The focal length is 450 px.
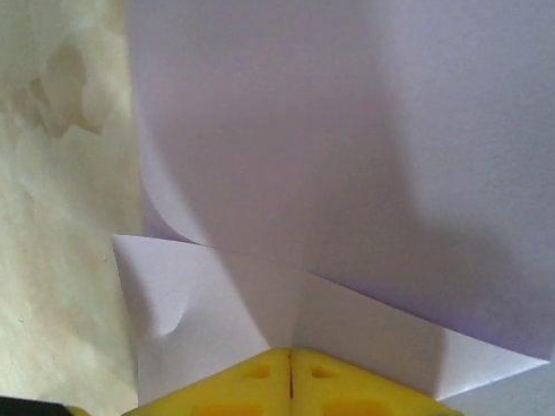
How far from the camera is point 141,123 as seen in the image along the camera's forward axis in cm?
11.4

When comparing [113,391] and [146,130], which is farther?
[113,391]

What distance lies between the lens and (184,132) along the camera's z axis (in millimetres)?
103

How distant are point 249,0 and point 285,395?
0.070 m

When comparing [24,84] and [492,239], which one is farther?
[24,84]

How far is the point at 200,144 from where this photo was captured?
0.100 meters

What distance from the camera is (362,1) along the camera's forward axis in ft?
0.223

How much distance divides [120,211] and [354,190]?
0.265 ft

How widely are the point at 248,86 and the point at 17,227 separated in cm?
15.2

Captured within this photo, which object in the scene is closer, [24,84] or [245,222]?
[245,222]

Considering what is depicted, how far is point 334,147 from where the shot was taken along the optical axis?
0.252 feet

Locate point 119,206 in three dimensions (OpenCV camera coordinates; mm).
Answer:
(-46, -1, 130)

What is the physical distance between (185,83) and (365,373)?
0.232ft

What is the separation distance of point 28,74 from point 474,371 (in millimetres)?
160

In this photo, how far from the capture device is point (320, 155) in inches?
3.10

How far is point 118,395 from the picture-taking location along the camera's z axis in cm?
15.9

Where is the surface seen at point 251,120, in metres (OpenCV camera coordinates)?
(-0.005, -0.017, 0.088)

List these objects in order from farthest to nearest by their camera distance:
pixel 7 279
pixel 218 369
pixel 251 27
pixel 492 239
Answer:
1. pixel 7 279
2. pixel 218 369
3. pixel 251 27
4. pixel 492 239

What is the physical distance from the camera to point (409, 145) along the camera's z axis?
2.66 inches

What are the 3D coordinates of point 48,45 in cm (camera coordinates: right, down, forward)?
(-7.2, -5.1, 13.9)

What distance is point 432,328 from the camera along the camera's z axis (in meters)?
0.070

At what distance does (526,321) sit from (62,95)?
13.8 cm

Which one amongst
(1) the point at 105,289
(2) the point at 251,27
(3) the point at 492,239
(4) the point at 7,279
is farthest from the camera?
(4) the point at 7,279
